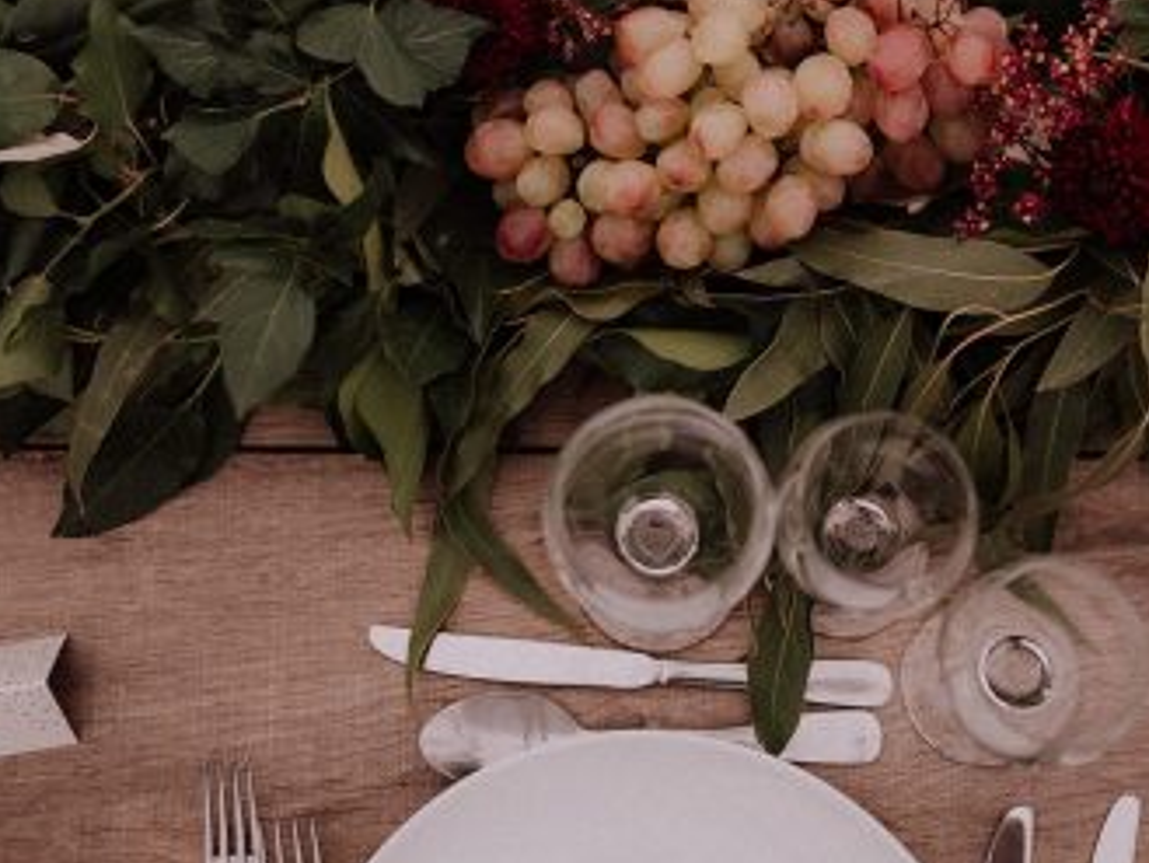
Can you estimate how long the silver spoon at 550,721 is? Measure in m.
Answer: It measures roughly 0.182 m.
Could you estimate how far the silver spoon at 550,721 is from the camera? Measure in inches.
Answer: Roughly 39.8 in.
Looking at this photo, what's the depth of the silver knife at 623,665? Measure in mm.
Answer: Maybe 1016 mm.
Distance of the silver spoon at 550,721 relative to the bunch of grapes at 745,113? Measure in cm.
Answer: About 25.7 cm apart.
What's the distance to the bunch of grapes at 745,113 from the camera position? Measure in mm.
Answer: Close to 964 mm.
